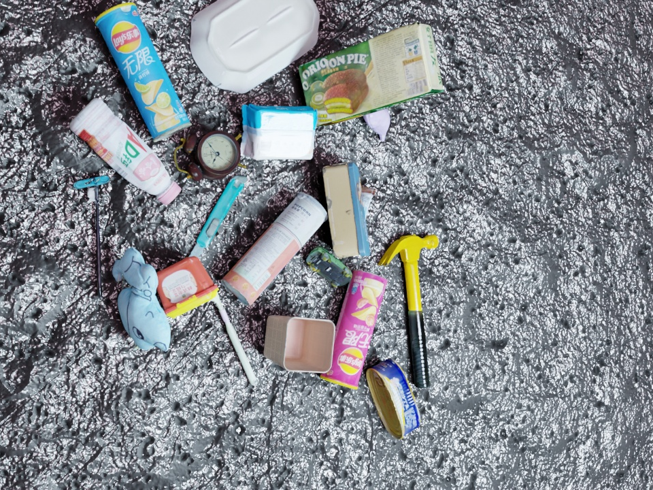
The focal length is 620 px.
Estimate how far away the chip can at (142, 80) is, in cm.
101.3
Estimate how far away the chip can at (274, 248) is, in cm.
109.6
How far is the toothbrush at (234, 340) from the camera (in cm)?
109.4
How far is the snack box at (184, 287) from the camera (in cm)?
102.5
